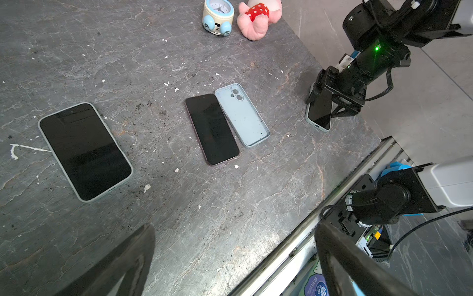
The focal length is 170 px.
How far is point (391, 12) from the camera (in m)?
0.284
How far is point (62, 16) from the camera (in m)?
0.350
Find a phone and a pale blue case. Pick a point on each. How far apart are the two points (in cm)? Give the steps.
Phone: pixel (94, 162), depth ≈ 25.2 cm
Pale blue case: pixel (242, 114), depth ≈ 38.7 cm
Gap in the image plane ≈ 24.7 cm
Depth gap = 38.7 - 25.2 = 13.5 cm
Distance = √(gap in the image plane² + depth gap²) = √(24.7² + 13.5²) = 28.1 cm
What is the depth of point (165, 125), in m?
0.322
